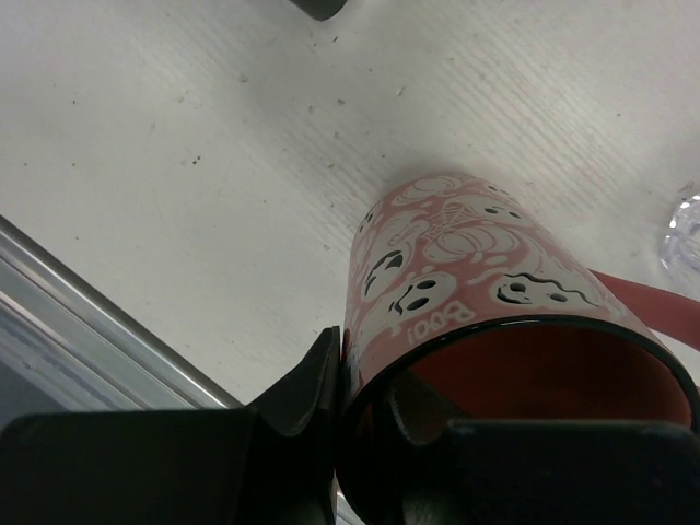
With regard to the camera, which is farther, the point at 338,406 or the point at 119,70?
the point at 119,70

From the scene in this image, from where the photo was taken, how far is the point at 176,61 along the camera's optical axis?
0.215 m

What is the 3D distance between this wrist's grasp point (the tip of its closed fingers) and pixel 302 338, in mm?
120

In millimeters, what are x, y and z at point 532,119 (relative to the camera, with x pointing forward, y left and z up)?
(203, -82, 71)

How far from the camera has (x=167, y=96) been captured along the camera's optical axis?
22.2cm

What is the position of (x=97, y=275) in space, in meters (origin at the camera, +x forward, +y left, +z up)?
(0.266, 0.163, -0.004)

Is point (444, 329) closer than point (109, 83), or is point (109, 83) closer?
point (444, 329)

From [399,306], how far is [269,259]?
6.09 inches

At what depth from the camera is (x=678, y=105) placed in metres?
0.193

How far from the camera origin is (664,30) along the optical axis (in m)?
0.184

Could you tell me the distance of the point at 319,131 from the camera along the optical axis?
0.218 meters

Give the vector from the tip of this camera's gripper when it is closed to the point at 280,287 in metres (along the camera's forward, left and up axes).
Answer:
(0.103, 0.044, 0.008)

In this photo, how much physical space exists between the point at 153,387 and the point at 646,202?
310mm

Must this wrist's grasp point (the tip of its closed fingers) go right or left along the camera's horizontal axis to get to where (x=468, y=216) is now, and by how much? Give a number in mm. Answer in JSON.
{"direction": "right", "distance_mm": 39}

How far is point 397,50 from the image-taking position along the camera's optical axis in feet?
0.657

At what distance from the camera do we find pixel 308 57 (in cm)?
20.6

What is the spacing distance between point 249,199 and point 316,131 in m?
0.053

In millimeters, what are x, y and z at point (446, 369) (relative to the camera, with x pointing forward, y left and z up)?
(155, -32, -36)

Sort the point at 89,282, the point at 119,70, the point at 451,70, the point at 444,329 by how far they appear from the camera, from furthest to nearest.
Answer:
the point at 89,282, the point at 119,70, the point at 451,70, the point at 444,329

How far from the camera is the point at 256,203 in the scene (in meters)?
0.236

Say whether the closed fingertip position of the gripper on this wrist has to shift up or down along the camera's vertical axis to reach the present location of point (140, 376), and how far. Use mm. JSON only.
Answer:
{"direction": "down", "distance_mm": 54}

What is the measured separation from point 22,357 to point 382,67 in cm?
29.8

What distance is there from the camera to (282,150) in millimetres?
224

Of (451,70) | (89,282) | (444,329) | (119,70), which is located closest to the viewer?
(444,329)

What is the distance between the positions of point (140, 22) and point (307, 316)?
0.176m

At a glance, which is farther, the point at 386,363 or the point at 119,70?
the point at 119,70

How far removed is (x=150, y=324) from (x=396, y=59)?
214 millimetres
